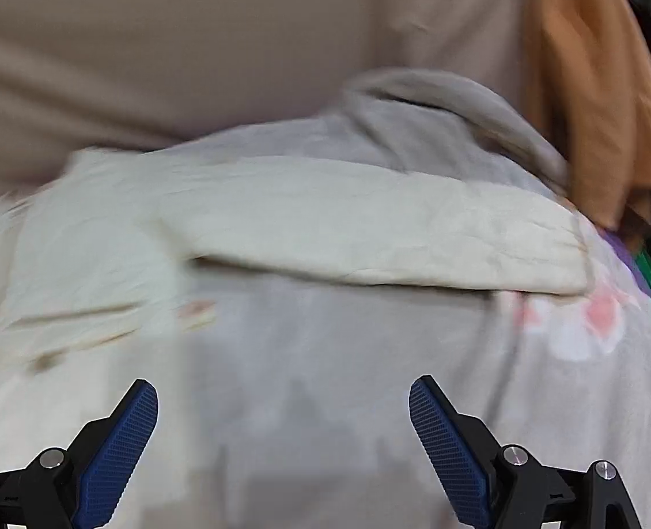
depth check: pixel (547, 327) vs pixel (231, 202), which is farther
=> Pixel (231, 202)
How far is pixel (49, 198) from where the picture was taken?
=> 14.4 inches
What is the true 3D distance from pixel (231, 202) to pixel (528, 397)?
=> 12.0 inches
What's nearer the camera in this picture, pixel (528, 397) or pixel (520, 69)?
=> Pixel (528, 397)
